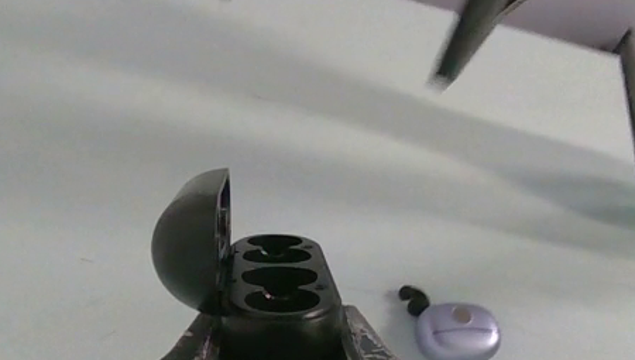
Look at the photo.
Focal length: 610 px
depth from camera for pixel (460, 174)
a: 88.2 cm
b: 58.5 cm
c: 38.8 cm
b: 58.5 cm
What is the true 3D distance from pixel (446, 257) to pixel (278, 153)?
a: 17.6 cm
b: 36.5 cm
a: 17.6 cm
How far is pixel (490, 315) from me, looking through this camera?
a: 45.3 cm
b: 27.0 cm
a: 45.3 cm
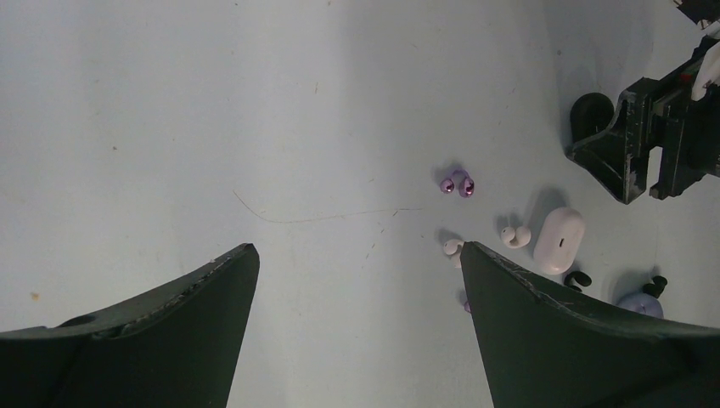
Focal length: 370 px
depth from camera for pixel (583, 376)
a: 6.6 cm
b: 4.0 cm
a: 6.6 cm
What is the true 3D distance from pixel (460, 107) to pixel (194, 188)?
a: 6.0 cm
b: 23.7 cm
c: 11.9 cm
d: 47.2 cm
b: 23.7 cm
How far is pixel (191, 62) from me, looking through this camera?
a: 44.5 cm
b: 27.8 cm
b: 27.8 cm
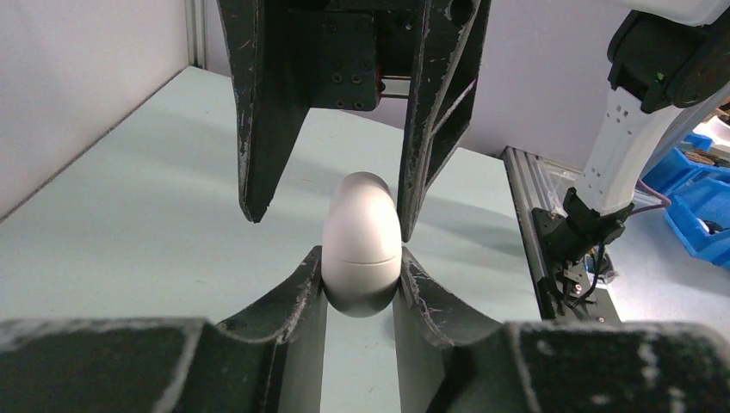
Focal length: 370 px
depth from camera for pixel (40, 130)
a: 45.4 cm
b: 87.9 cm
a: 45.4 cm
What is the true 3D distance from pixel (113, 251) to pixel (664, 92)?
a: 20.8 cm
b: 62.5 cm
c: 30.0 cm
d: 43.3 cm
b: 62.5 cm
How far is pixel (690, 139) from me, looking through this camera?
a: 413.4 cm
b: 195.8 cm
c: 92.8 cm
c: 92.8 cm
